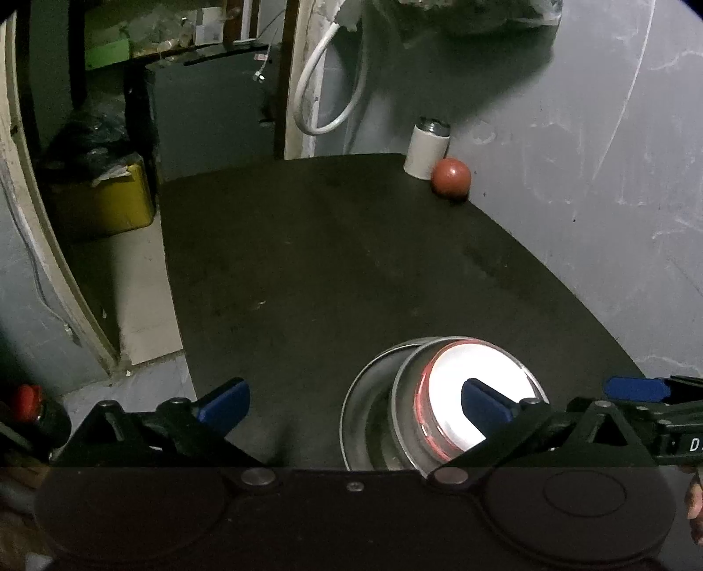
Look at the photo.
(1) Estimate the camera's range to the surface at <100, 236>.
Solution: 1347 millimeters
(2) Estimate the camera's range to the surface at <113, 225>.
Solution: 1358 millimeters
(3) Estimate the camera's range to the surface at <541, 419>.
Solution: 81 millimeters
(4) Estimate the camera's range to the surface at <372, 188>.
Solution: 506 millimeters
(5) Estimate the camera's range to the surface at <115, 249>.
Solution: 1353 millimeters
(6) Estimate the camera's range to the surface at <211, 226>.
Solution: 382 millimeters
